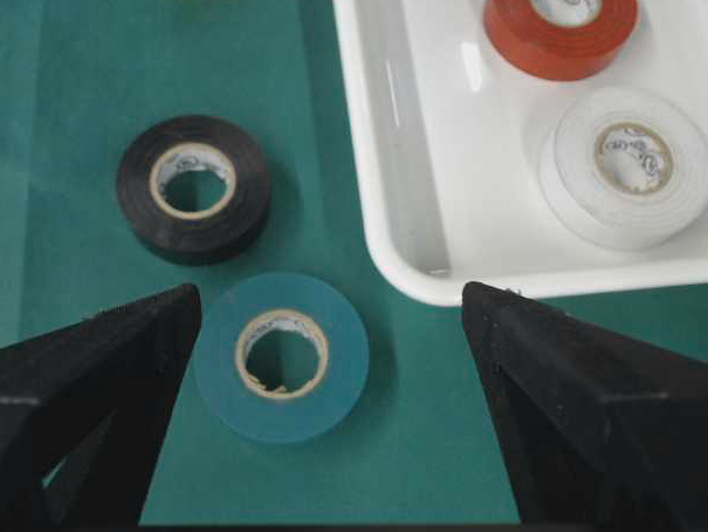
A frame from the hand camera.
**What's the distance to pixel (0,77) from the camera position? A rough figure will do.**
I'd say 36 centimetres.

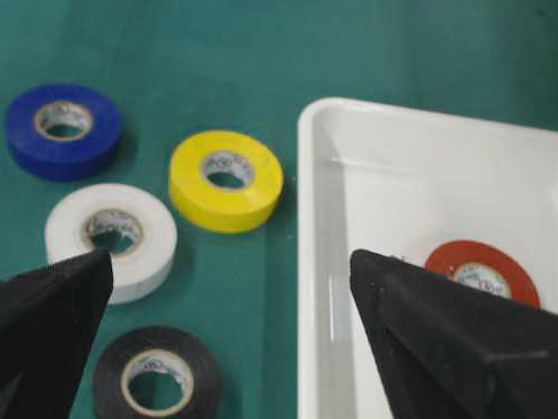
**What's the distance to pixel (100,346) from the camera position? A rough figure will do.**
I'd say 38 centimetres.

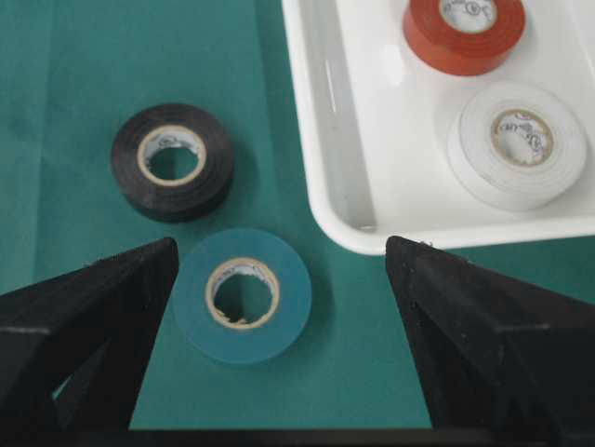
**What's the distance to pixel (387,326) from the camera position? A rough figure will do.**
I'd say 32 centimetres.

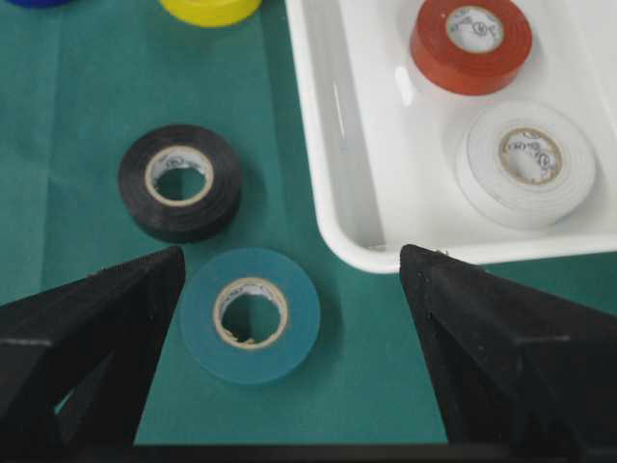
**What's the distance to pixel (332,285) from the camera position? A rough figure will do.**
I'd say 34 centimetres.

